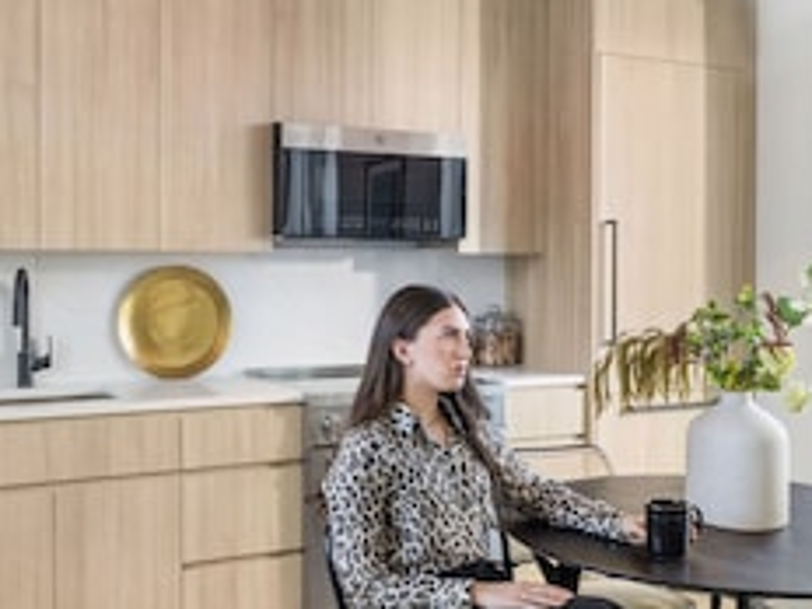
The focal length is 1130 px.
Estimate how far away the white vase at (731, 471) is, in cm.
246.7
